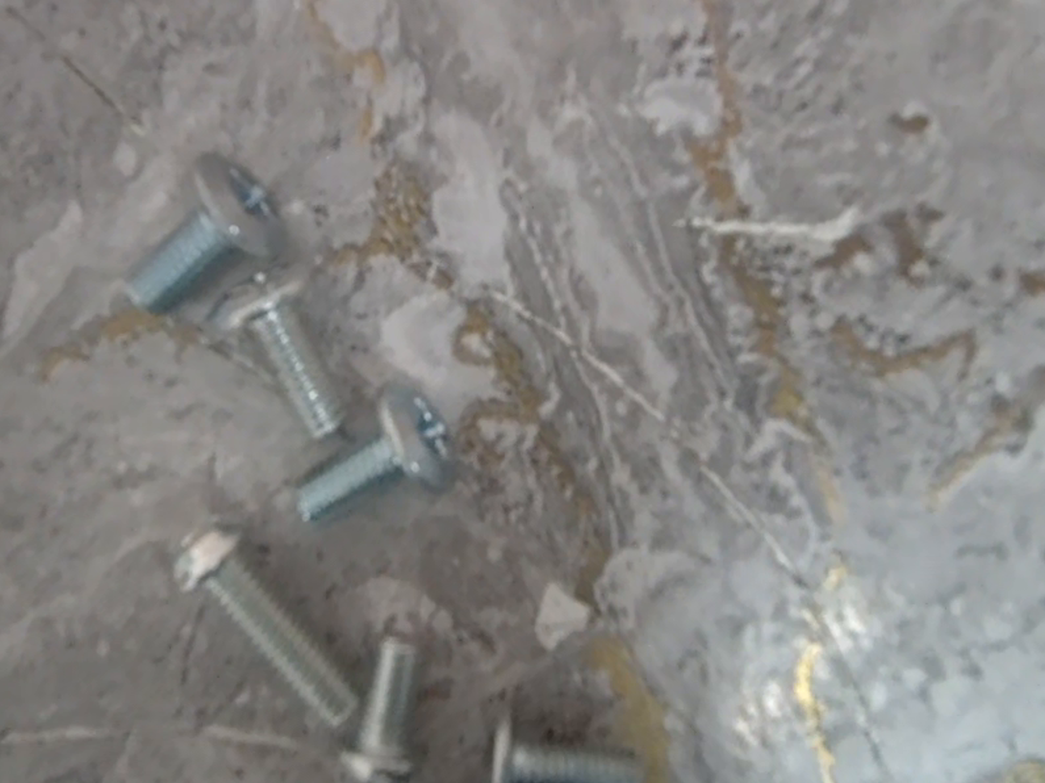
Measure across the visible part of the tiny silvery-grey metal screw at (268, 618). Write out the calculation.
Physical span ≈ 2.3 cm
Edges: (187, 541), (356, 703)
Span in the image = √((356 − 187)² + (703 − 541)²) = 234 px
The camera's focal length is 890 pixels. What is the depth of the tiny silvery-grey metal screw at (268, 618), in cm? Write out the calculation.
Depth = focal length × physical span / span in the image = 890 × 2.3 / 234 = 8.7 cm
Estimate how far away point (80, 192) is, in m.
0.087
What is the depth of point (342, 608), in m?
0.091
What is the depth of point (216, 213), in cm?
7.9
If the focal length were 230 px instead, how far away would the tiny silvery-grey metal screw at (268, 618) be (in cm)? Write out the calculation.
Depth = focal length × physical span / span in the image = 230 × 2.3 / 234 = 2.3 cm
